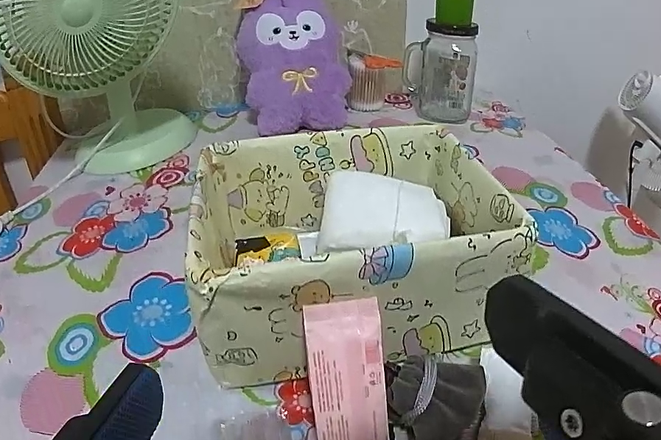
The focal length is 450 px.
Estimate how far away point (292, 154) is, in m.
0.34
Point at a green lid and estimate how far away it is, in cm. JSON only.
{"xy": [455, 7], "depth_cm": 52.0}
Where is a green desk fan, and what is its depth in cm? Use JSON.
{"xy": [85, 19], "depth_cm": 34.9}
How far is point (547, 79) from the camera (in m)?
0.75
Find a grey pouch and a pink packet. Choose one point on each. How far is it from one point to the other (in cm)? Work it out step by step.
Grey pouch: at (438, 409), depth ≈ 22.5 cm
Pink packet: at (346, 372), depth ≈ 22.6 cm
Offset across the image ≈ 5.3 cm
Depth offset = 22.6 - 22.5 = 0.1 cm
Total distance = √(offset across the image² + depth offset²) = √(5.3² + 0.1²) = 5.3 cm
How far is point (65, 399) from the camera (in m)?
0.25
